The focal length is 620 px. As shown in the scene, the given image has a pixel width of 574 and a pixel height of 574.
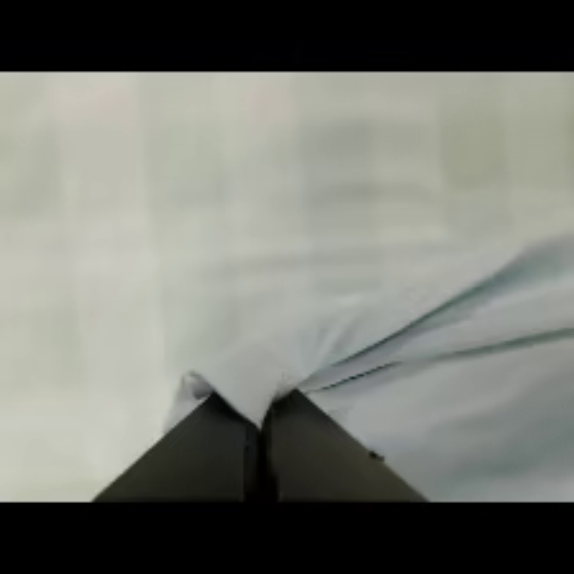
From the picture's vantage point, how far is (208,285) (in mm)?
308

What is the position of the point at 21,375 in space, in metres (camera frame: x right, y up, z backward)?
(-0.115, -0.037, -0.289)

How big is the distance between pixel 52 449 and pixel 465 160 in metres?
0.260

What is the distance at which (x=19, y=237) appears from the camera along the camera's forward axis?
11.34 inches

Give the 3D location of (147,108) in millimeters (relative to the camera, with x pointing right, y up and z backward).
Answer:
(-58, 92, -300)

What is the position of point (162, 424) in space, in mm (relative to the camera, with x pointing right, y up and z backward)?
(-51, -63, -302)

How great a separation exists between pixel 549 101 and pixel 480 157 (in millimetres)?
54

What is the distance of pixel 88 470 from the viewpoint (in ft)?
0.966

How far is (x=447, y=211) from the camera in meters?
0.335

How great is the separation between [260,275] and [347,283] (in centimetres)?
4.7

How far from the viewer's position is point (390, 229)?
32.8 centimetres

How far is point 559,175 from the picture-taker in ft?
1.147

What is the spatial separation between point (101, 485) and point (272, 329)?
113mm

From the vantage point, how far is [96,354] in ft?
0.971

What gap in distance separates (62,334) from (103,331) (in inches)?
0.74

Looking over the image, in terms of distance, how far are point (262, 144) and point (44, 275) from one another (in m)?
0.125

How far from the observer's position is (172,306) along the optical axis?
30.4 centimetres

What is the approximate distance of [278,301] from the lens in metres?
0.315
